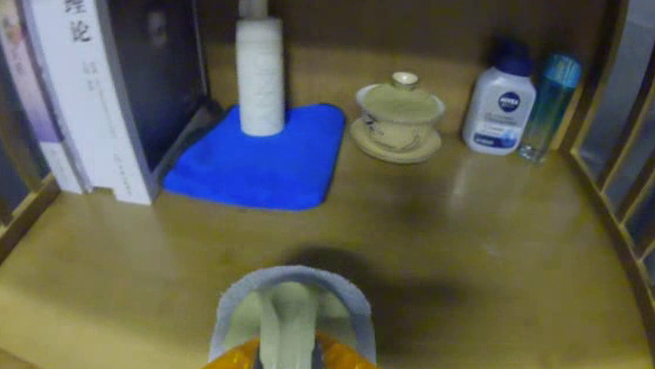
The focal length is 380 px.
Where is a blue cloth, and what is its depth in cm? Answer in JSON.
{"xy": [263, 172], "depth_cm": 30.2}
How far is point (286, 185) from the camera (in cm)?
29.5
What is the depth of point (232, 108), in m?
0.406
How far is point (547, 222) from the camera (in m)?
0.275
